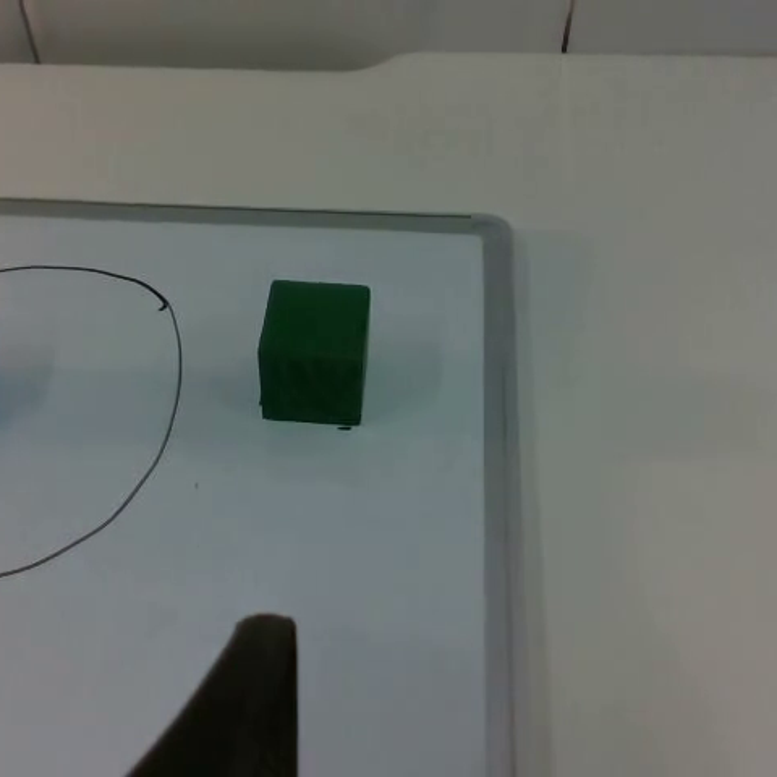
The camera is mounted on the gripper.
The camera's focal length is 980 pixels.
Query: Please work out how wide the green cube @ (318, 322) is.
Result: 1.9 inches
Query: depth from camera for the green cube @ (318, 322)
Result: 18.1 inches
